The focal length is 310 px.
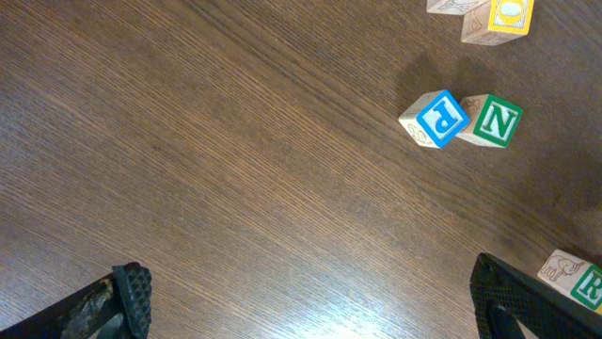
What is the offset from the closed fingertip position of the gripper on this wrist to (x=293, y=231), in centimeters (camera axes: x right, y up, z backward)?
(-0.6, -1.5, -14.9)

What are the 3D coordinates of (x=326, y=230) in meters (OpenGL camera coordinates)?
(0.021, -0.048, -0.247)

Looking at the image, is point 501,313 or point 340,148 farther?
point 340,148

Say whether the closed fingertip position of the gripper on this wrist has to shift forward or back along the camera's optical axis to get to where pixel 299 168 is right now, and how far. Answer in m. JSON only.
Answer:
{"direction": "forward", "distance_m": 0.142}

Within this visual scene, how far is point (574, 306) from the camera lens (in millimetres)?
63

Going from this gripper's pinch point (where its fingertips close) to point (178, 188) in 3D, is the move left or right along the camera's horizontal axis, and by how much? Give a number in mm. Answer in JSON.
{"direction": "left", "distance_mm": 92}

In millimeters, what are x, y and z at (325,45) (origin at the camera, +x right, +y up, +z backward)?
(18, 92, -226)

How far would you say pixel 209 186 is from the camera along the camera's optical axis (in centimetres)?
23.3

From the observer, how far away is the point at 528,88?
24.6 centimetres

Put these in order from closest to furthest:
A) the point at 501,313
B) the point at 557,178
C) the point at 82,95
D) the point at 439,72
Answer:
1. the point at 501,313
2. the point at 82,95
3. the point at 439,72
4. the point at 557,178

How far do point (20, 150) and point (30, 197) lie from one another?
0.035 m

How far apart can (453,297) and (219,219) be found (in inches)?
8.37

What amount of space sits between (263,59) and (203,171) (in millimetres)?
95

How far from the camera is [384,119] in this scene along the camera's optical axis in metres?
0.238

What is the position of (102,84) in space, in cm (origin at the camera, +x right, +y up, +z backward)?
(-14.1, 6.1, -21.5)

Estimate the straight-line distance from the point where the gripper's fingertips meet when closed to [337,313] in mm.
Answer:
187

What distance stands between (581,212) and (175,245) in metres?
0.347

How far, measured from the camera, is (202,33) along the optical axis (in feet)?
0.712

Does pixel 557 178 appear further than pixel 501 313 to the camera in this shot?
Yes

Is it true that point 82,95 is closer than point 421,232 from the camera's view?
Yes

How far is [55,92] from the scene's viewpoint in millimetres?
213

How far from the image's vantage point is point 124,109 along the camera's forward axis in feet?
0.718

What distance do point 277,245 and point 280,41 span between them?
15.5 centimetres

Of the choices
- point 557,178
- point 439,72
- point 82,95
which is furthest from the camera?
point 557,178

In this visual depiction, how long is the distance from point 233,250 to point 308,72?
149mm

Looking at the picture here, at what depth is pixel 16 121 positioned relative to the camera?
21.3 cm

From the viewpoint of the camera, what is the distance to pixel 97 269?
0.233 m
